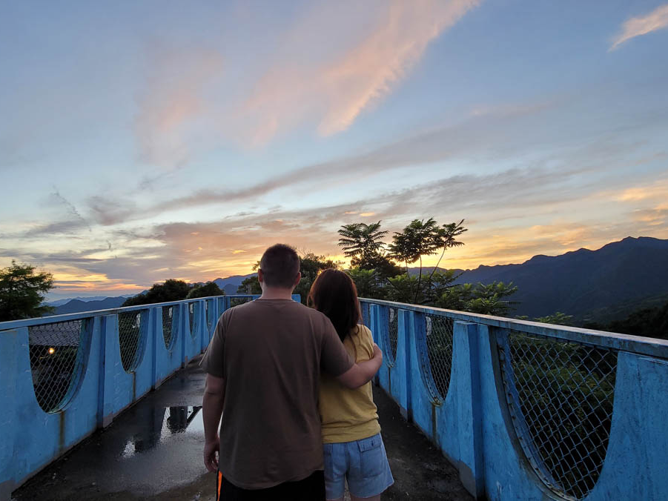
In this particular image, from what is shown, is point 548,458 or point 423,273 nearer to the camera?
point 548,458

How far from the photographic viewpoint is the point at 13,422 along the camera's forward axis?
276cm

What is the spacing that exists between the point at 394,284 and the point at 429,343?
14323 millimetres

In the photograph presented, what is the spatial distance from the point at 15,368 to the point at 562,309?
288 feet

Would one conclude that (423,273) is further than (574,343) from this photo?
Yes

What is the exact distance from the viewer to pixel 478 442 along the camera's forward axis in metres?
2.95

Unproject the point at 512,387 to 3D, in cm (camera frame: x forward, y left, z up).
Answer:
(275, -132, -104)

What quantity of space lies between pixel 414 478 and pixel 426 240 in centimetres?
1891

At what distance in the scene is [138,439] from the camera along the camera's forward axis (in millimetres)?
3911

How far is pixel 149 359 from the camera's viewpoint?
18.9ft

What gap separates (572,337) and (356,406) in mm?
1219

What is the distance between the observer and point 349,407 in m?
1.70

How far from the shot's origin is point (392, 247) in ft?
73.5

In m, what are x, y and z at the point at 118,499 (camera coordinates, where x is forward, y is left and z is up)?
(2.80, 1.82, -2.11)

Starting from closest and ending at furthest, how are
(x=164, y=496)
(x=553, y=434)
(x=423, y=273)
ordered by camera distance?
(x=553, y=434) → (x=164, y=496) → (x=423, y=273)

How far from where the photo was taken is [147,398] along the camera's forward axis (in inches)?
213

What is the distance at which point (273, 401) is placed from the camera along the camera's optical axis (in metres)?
1.47

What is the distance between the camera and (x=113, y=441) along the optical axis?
12.6 feet

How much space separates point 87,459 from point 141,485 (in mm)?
882

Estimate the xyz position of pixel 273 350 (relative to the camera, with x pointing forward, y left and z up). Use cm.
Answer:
(146, 26, -43)

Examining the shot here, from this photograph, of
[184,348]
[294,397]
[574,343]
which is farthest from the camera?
[184,348]

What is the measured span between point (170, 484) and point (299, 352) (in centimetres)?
266

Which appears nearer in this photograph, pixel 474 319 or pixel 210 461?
pixel 210 461
